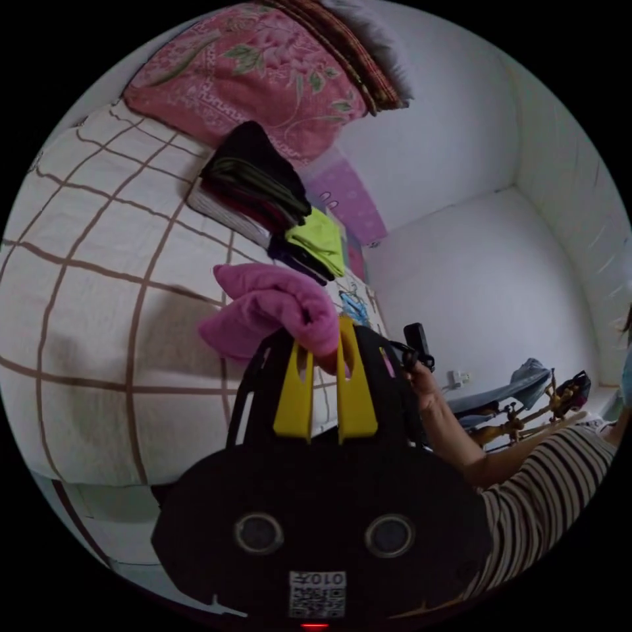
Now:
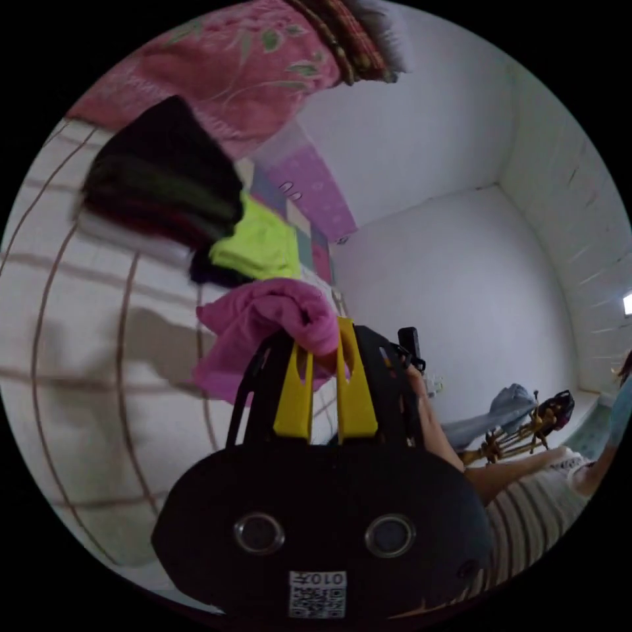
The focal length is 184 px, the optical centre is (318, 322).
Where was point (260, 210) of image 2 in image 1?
[315, 211]
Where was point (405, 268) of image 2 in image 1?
[432, 268]
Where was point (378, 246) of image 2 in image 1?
[407, 248]
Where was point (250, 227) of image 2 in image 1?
[311, 221]
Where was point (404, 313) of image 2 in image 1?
[432, 308]
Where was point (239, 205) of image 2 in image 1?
[308, 204]
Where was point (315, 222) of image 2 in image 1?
[350, 228]
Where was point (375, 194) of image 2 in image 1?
[402, 201]
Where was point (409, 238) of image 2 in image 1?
[435, 240]
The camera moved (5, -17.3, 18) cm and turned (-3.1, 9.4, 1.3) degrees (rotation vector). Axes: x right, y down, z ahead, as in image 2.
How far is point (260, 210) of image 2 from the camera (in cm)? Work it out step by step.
In image 1: (315, 211)
Lens distortion: too large to triangulate
Depth by eye ≈ 54.0 cm
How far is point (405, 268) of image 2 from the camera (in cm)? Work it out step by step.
In image 1: (432, 268)
Lens distortion: too large to triangulate
Depth by eye ≈ 167.9 cm
